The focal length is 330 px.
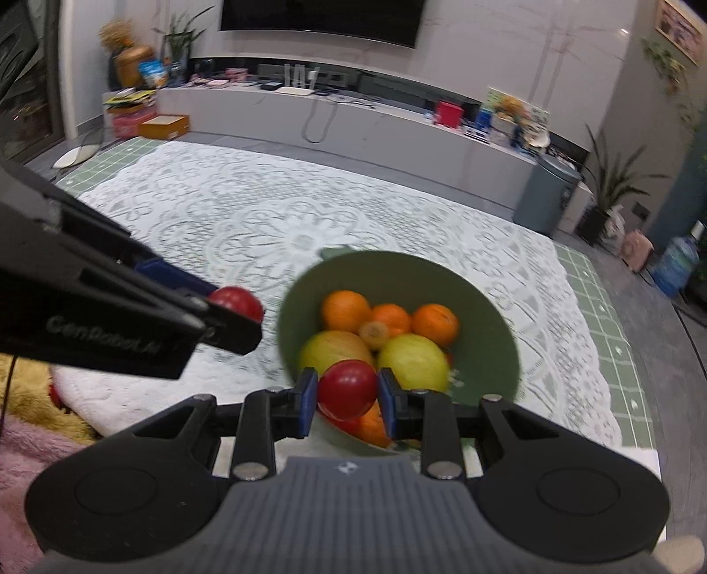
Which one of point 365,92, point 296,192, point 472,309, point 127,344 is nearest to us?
point 127,344

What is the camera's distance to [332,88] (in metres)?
1.711

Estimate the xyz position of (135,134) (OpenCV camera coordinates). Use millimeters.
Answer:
(-1428, -1096, 1683)

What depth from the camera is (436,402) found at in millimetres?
96

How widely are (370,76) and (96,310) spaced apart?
2086 mm

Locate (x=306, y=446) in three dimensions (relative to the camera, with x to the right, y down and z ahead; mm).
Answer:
(-34, 123, 252)

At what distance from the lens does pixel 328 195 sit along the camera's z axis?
549mm

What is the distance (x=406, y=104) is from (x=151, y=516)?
6.878 feet

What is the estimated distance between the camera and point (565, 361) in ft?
1.192

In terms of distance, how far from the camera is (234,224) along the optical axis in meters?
0.448

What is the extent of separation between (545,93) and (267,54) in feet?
5.573

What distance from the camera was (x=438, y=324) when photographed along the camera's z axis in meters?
0.296

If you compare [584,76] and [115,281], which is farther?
[584,76]

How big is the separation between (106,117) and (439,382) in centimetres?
280.2

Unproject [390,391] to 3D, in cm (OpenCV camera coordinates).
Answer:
(1.5, 3.5, 11.8)

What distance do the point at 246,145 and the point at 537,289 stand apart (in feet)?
5.801

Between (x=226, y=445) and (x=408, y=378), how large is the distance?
154 mm

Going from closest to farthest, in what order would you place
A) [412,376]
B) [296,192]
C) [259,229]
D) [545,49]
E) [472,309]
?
1. [412,376]
2. [472,309]
3. [259,229]
4. [296,192]
5. [545,49]

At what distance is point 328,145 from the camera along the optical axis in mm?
1723

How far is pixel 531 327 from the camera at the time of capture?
398 mm

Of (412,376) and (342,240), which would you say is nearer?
(412,376)

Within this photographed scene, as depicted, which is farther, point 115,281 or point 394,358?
point 394,358

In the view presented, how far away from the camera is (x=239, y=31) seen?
1.524 meters
